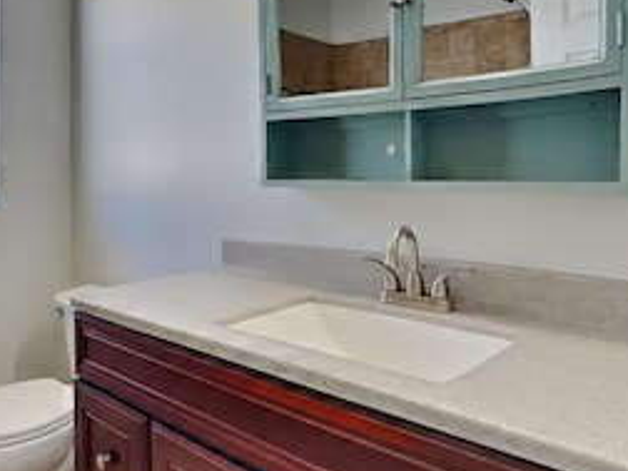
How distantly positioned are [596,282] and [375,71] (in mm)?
633

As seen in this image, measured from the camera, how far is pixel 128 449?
1.20m

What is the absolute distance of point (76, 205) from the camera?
2.37 meters

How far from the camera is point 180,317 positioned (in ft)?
3.86

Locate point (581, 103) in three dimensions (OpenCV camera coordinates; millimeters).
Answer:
(485, -253, 1288)

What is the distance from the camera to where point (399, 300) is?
55.2 inches

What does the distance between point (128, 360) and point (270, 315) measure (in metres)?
0.32

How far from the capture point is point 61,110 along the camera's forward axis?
7.65 ft

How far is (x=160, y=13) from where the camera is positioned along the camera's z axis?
1.98 m

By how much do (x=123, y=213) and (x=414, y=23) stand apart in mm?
1282

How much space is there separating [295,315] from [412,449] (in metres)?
0.58

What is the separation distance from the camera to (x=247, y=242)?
1.75 m

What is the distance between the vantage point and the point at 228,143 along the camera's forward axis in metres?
1.81

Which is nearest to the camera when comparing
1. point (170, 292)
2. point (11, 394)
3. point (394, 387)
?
point (394, 387)

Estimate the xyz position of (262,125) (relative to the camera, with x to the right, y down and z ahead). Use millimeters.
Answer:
(-155, -294, 1614)

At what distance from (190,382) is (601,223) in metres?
0.83

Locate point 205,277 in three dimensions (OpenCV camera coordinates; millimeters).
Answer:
(-316, 118, 1639)

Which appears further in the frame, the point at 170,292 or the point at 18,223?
the point at 18,223

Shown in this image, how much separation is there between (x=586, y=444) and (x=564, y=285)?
61cm

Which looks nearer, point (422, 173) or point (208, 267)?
point (422, 173)

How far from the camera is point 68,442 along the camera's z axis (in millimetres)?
1716

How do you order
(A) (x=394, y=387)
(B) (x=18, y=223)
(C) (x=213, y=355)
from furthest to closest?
(B) (x=18, y=223) > (C) (x=213, y=355) > (A) (x=394, y=387)
